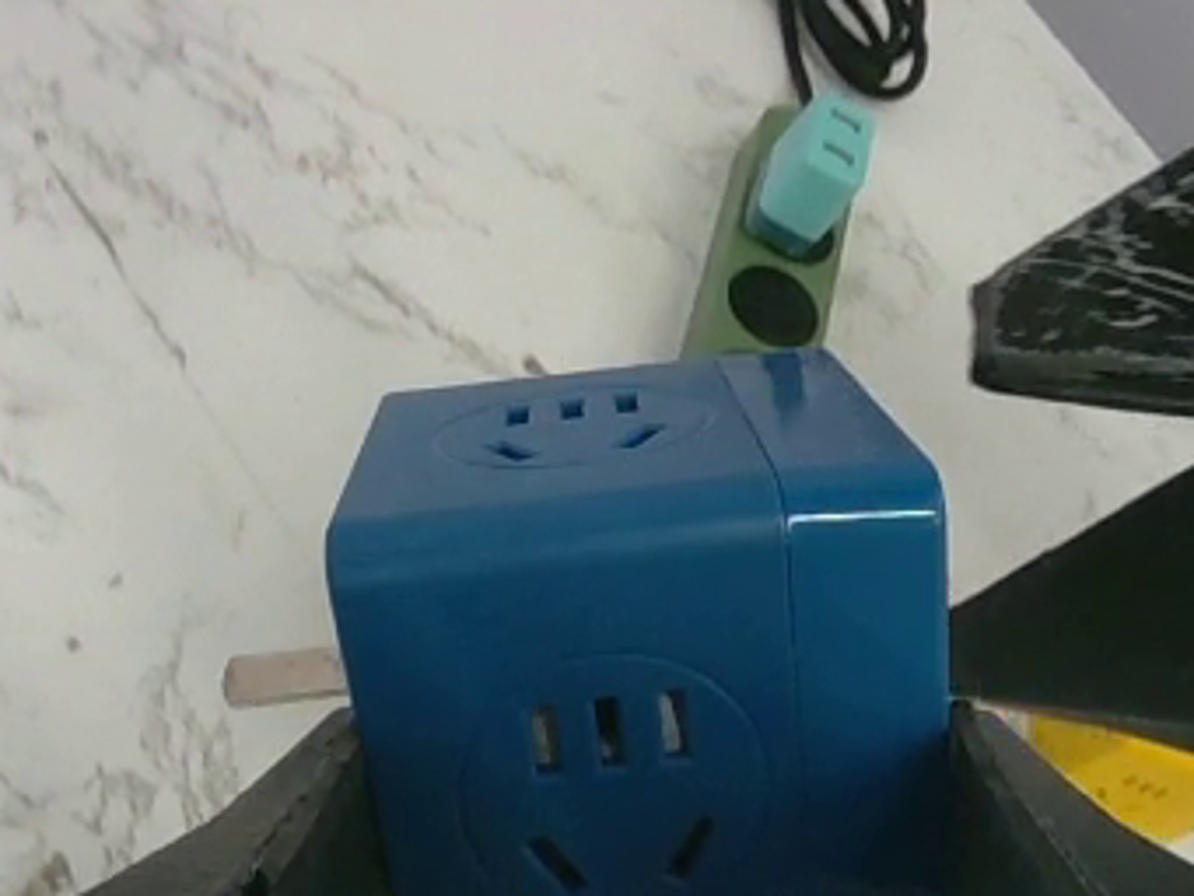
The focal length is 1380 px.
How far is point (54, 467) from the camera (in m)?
0.40
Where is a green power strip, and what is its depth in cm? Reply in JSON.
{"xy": [761, 306], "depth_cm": 50.8}
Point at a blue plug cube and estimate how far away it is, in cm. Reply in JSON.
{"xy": [639, 596], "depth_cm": 12.7}
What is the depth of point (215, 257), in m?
0.46
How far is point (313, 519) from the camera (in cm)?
42.9
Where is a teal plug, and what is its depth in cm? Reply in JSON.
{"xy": [817, 166], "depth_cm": 48.5}
